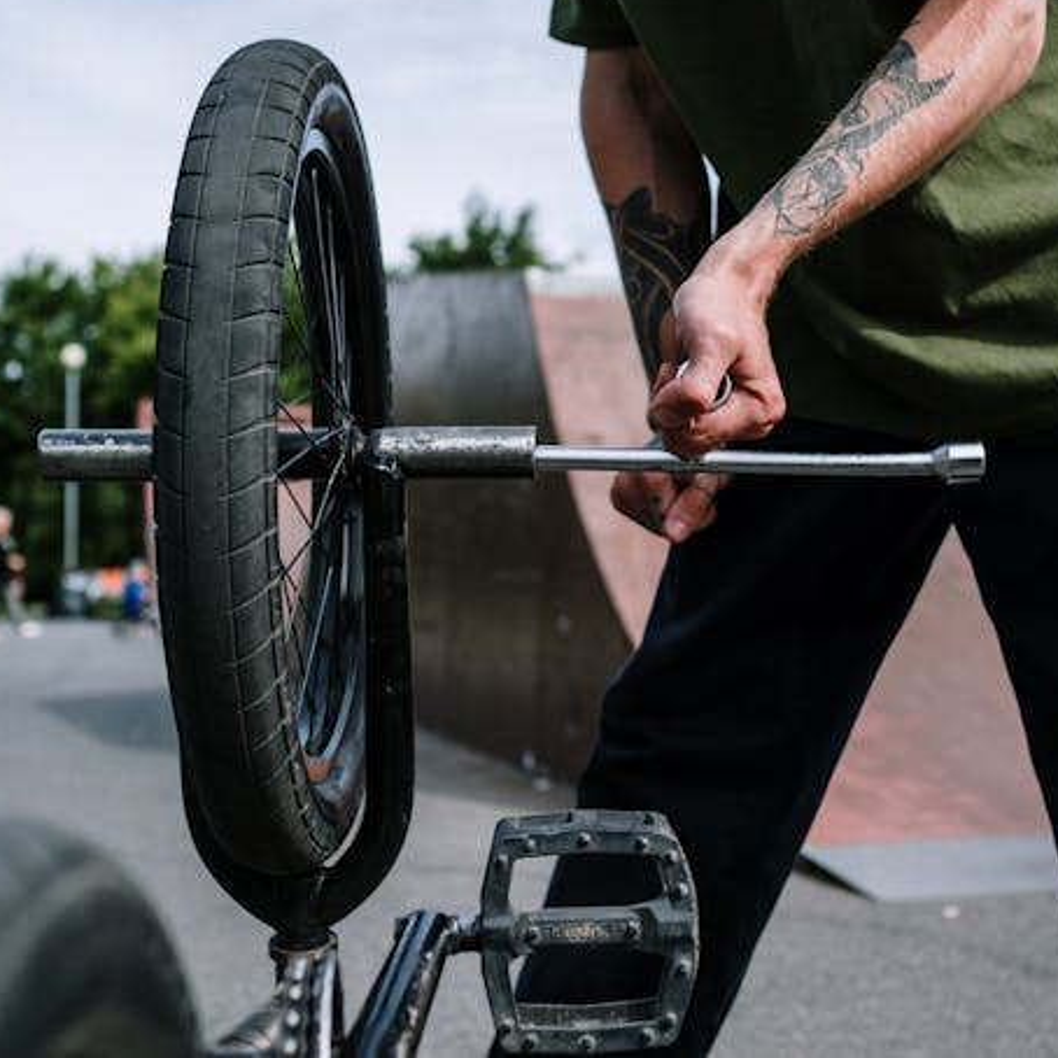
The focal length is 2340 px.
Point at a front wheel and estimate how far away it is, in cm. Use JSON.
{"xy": [266, 497], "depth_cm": 134.5}
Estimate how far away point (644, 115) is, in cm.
185.3
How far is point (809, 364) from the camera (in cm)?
172.3
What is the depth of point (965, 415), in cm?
162.7
